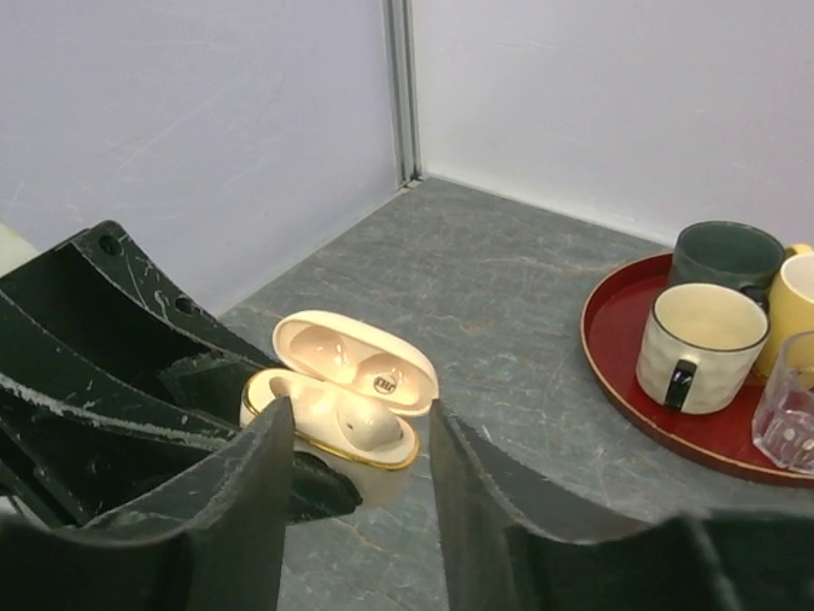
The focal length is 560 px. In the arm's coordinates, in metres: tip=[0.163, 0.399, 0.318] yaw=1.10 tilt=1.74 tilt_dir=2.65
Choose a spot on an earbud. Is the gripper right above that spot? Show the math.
Earbud: pixel (370, 425)
Spot straight below the gripper: (367, 438)
Error right in the picture ≈ 0.001 m
Error up in the picture ≈ 0.004 m
Picture right, in the arm's axes = (cos(yaw), sin(yaw)) = (cos(1.10), sin(1.10)) = (0.454, 0.891)
Picture up, in the arm's axes = (-sin(yaw), cos(yaw)) = (-0.891, 0.454)
Move = error right × picture right + error up × picture up = 0.001 × (0.454, 0.891) + 0.004 × (-0.891, 0.454) = (-0.003, 0.003) m
New position = tip + move = (0.163, 0.399) + (-0.003, 0.003) = (0.160, 0.402) m
Length of the move = √((-0.003)² + 0.003²) = 0.004 m
Lined up (within 0.02 m)? 0.004 < 0.02, so yes
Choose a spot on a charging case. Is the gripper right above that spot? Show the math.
Charging case: pixel (338, 357)
Spot straight below the gripper: (367, 438)
Error right in the picture ≈ -0.007 m
Error up in the picture ≈ 0.025 m
Picture right, in the arm's axes = (cos(yaw), sin(yaw)) = (cos(1.10), sin(1.10)) = (0.454, 0.891)
Picture up, in the arm's axes = (-sin(yaw), cos(yaw)) = (-0.891, 0.454)
Move = error right × picture right + error up × picture up = -0.007 × (0.454, 0.891) + 0.025 × (-0.891, 0.454) = (-0.025, 0.005) m
New position = tip + move = (0.163, 0.399) + (-0.025, 0.005) = (0.138, 0.404) m
Length of the move = √((-0.025)² + 0.005²) = 0.025 m
Lined up (within 0.02 m)? 0.025 ≥ 0.02, so no
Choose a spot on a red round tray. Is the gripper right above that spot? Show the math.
Red round tray: pixel (715, 439)
Spot straight below the gripper: (367, 438)
Error right in the picture ≈ 0.264 m
Error up in the picture ≈ 0.200 m
Picture right, in the arm's axes = (cos(yaw), sin(yaw)) = (cos(1.10), sin(1.10)) = (0.454, 0.891)
Picture up, in the arm's axes = (-sin(yaw), cos(yaw)) = (-0.891, 0.454)
Move = error right × picture right + error up × picture up = 0.264 × (0.454, 0.891) + 0.200 × (-0.891, 0.454) = (-0.058, 0.326) m
New position = tip + move = (0.163, 0.399) + (-0.058, 0.326) = (0.105, 0.725) m
Length of the move = √((-0.058)² + 0.326²) = 0.331 m
Lined up (within 0.02 m)? 0.331 ≥ 0.02, so no
